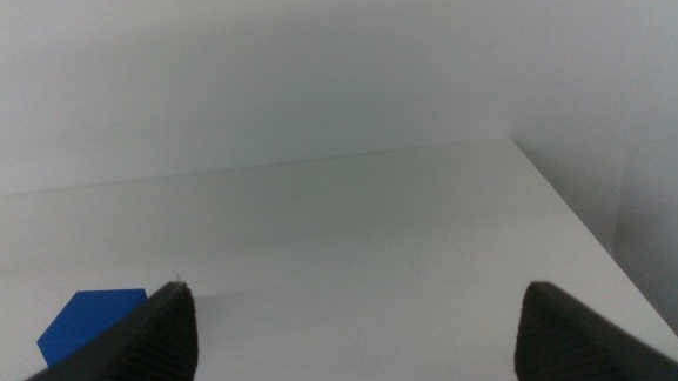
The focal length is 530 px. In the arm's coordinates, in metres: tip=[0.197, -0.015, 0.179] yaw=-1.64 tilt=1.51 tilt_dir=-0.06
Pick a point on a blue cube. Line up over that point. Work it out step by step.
Blue cube: at (88, 323)
Where the gripper would land: below the image
Error right in the image ≈ -0.175 m
Error up in the image ≈ 0.178 m
Image right, in the arm's axes = (cos(yaw), sin(yaw)) = (cos(-1.64), sin(-1.64)) = (-0.069, -0.998)
Image up, in the arm's axes = (-sin(yaw), cos(yaw)) = (0.998, -0.069)
Move = error right × image right + error up × image up = -0.175 × (-0.069, -0.998) + 0.178 × (0.998, -0.069) = (0.190, 0.162) m
Goal = tip + move = (0.197, -0.015) + (0.190, 0.162) = (0.387, 0.147) m
Distance to move = √(0.190² + 0.162²) = 0.250 m
Lined up before moving (within 0.02 m)? 0.250 ≥ 0.02, so no
